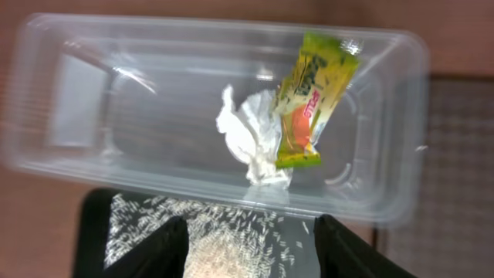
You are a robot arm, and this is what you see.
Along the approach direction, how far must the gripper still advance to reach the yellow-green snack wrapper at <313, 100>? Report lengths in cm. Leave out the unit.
14.2
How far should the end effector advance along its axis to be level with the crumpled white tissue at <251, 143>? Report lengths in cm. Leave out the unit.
13.8
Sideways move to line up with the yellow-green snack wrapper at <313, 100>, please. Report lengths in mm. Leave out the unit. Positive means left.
-57
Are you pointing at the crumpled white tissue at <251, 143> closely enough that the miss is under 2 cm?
no
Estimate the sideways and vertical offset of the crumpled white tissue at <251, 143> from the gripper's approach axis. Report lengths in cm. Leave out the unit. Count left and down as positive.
[-0.3, 3.4]
